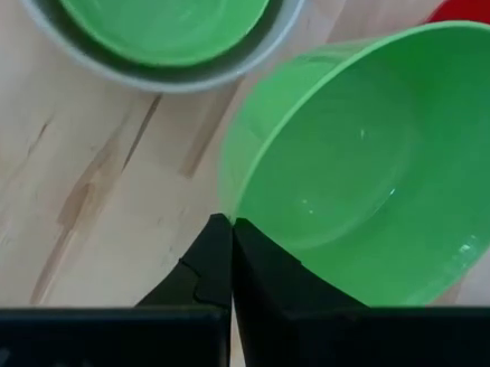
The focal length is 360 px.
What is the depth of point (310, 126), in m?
0.143
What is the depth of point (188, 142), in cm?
24.9
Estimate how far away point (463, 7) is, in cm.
24.3
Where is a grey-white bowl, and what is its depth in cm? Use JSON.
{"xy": [200, 76], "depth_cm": 22.2}
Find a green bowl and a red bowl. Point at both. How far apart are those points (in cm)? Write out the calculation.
Green bowl: pixel (168, 13), depth: about 23.8 cm
Red bowl: pixel (489, 5), depth: about 24.6 cm
Difference across the image: about 22.0 cm
Depth difference = 24.6 - 23.8 = 0.8 cm
Distance = sqrt(difference across the image^2 + depth difference^2) = sqrt(22.0^2 + 0.8^2) = 22.0 cm
